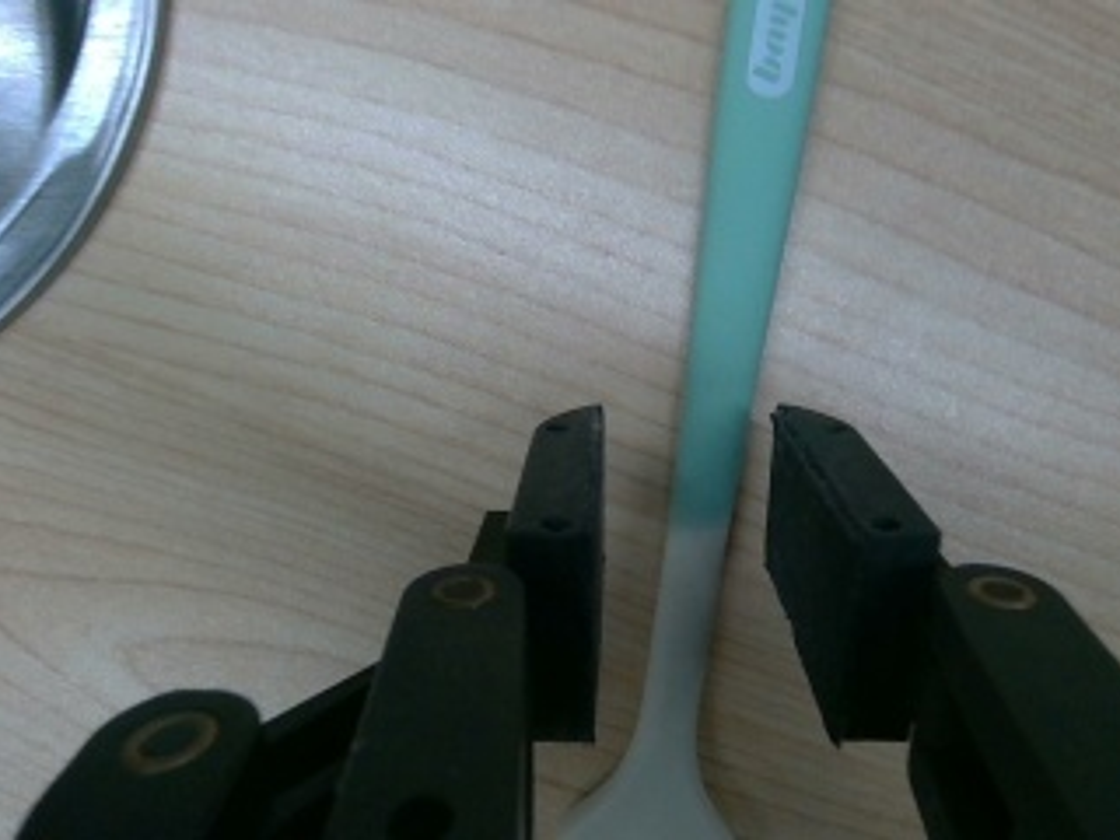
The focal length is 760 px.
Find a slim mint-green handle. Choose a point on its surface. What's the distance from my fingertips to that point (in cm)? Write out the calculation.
Where the fingertips would meet: pixel (685, 463), depth ≈ 11.2 cm
Slim mint-green handle: pixel (771, 54), depth ≈ 11.3 cm
Forward = object depth − fingertip depth = 11.3 − 11.2 = 0.1 cm
Right of the fingertips ≈ 1.3 cm
Down from the fingertips ≈ -6.1 cm
Distance = √(forward² + right² + down²) = √(0.1² + 1.3² + (-6.1)²) = 6.2 cm
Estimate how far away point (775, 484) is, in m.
0.095
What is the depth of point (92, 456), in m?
0.124
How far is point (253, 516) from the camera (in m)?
0.124
